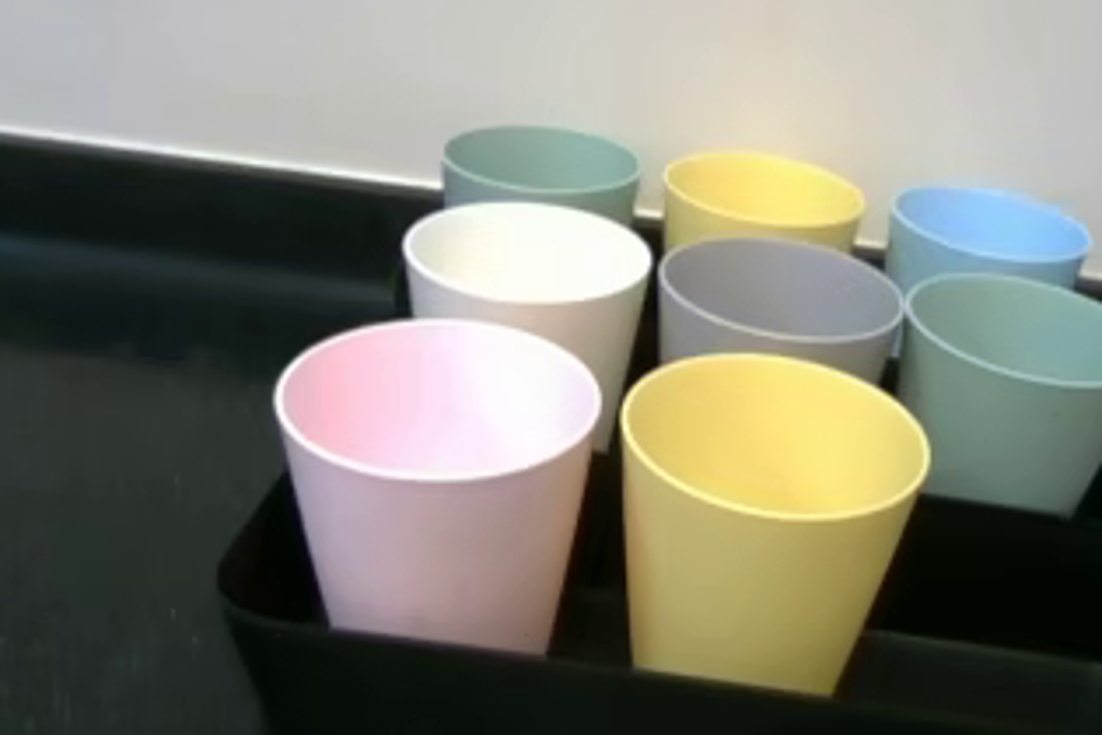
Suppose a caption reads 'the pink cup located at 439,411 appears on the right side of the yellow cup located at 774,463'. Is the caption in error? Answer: yes
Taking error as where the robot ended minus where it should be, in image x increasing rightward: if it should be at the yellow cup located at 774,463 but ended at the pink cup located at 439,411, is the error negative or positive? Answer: negative
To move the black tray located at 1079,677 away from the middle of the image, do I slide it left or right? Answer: right
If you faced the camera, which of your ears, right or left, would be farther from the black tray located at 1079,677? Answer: right
